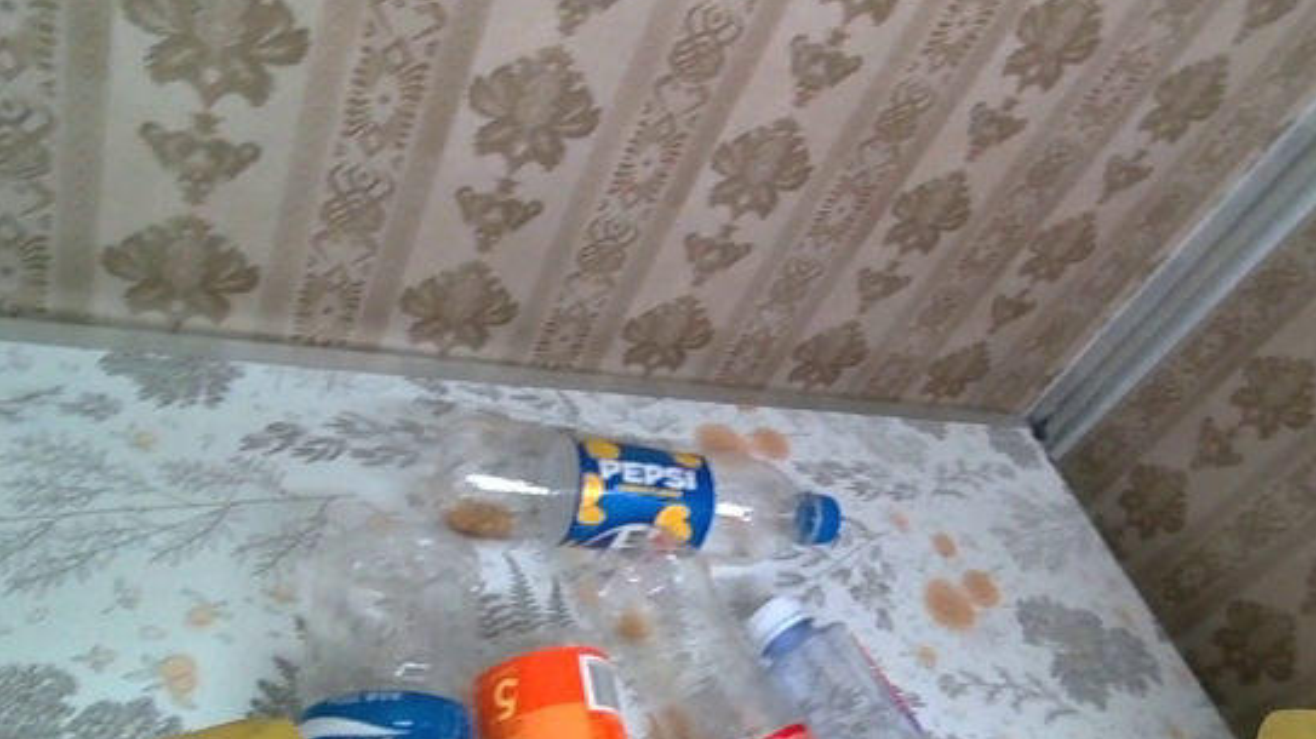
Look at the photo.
[request] check: width of the blue-labelled bottle located at x=515, y=480 < 3 inches? True or false?
[reply] True
[request] So how long's the blue-labelled bottle located at x=515, y=480 in inches? Digits only.
[reply] 9.0
[request] If I'm looking through this camera, how far away is the blue-labelled bottle located at x=515, y=480 in inches? Digits only.
[reply] 18.3
[request] What's the as-the-crow-flies distance from the blue-labelled bottle located at x=515, y=480 to the blue cap located at x=815, y=510 in inches? Digits only.
[reply] 7.1
